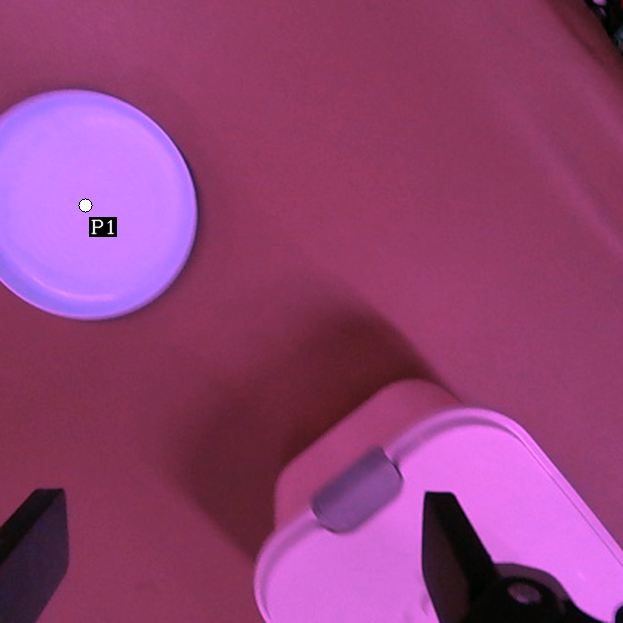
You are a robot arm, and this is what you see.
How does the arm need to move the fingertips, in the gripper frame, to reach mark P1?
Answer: left by 6.2 in, up by 4.3 in, forward by 14.0 in
